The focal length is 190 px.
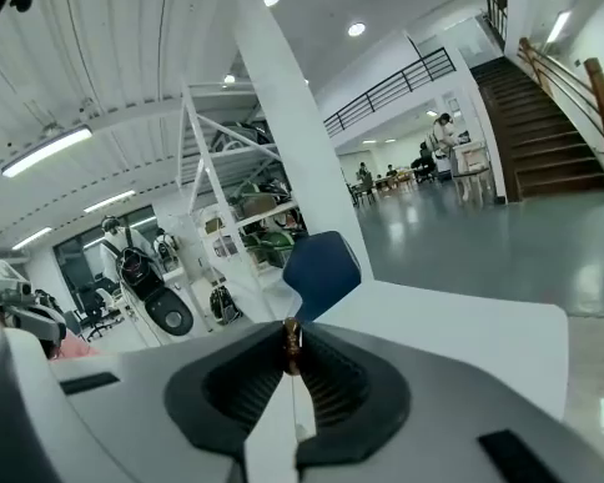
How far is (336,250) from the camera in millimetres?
968

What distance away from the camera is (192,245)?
4.892 meters

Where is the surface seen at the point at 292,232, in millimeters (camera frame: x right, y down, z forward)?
(-69, -64, 1376)

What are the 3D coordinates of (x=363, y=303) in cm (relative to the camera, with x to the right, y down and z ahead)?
(20.2, 20.5, 59.1)

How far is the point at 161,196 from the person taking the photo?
4.432 m

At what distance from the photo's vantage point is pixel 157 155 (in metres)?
2.961

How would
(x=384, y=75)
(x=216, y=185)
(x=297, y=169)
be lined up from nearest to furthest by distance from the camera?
(x=216, y=185), (x=297, y=169), (x=384, y=75)

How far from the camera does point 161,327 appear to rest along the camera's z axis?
1.368 metres

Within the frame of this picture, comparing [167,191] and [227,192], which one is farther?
[167,191]

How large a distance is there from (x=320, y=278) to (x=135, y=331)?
213.9cm

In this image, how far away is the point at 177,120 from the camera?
90.62 inches

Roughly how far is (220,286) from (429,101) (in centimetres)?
669.6

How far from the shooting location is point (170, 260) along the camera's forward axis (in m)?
4.314

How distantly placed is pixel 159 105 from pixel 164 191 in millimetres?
3431

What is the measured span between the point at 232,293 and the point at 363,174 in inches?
167.83

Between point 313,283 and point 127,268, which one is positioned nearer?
point 313,283

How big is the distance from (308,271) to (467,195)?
8.564 ft

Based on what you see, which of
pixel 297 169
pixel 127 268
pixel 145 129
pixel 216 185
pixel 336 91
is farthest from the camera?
pixel 336 91

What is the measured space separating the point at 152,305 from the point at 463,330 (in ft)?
6.439

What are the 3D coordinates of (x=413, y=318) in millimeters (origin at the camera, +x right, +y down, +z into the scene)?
(295, 206, 443)

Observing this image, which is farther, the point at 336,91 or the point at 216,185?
the point at 336,91

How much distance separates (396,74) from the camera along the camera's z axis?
163.19 inches

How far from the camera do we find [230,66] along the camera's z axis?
1.584 meters
